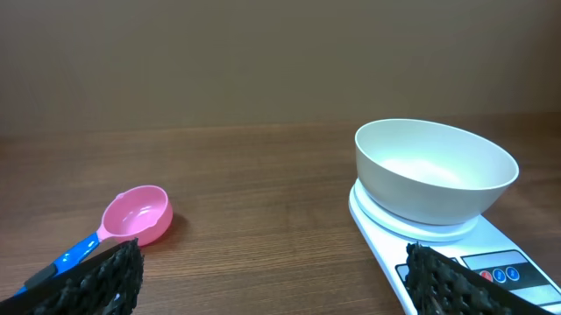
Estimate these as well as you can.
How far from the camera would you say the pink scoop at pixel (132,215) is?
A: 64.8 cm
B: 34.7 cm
B: 34.7 cm
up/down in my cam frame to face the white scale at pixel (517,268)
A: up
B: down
B: down
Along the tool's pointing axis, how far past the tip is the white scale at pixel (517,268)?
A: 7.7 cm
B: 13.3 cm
B: 13.3 cm
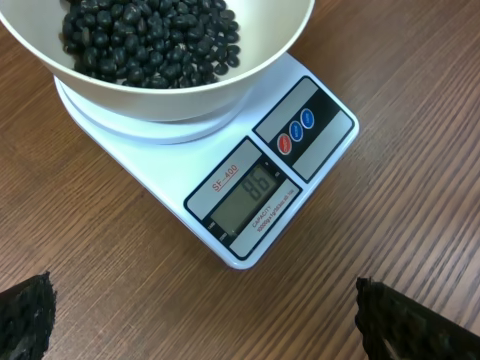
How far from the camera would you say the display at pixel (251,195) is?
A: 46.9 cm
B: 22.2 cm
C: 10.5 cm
B: 22.2 cm
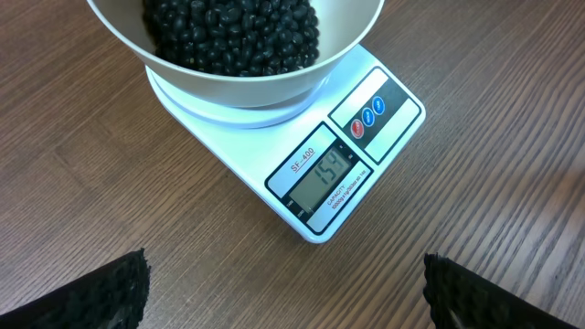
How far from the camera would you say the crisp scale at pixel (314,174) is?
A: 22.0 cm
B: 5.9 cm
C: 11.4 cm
A: 22.0 cm
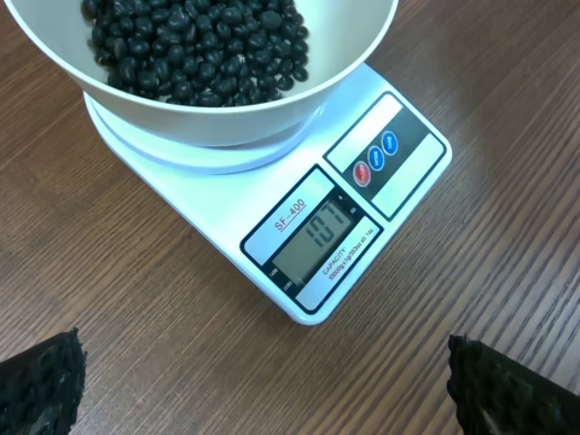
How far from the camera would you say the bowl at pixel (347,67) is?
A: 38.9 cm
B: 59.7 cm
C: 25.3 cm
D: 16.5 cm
D: 16.5 cm
